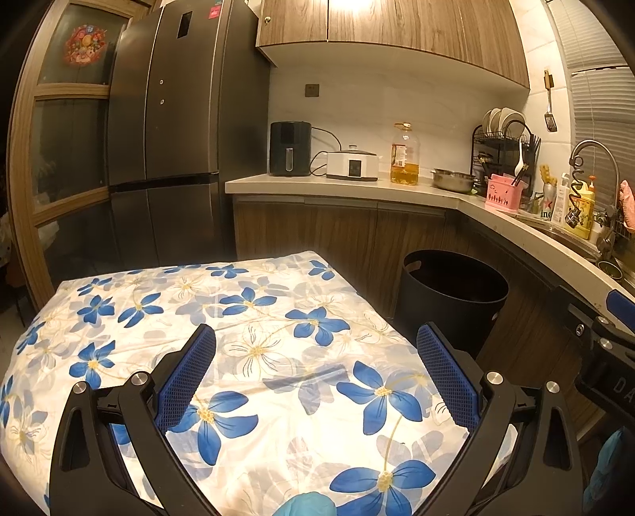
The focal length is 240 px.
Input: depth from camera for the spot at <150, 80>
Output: ~26.5 inches.
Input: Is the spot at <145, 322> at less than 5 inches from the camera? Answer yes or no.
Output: No.
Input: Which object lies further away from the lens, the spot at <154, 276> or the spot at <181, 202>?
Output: The spot at <181, 202>.
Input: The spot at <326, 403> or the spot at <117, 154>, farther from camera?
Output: The spot at <117, 154>.
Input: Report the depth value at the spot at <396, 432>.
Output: ~8.1 inches.
